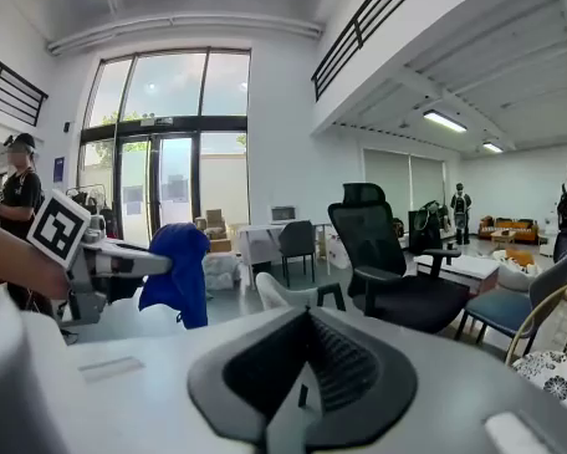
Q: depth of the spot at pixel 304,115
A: about 3.19 metres
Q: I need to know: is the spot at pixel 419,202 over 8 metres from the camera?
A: no
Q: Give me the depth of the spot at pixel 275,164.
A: about 3.22 metres
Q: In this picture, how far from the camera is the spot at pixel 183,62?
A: about 2.89 metres
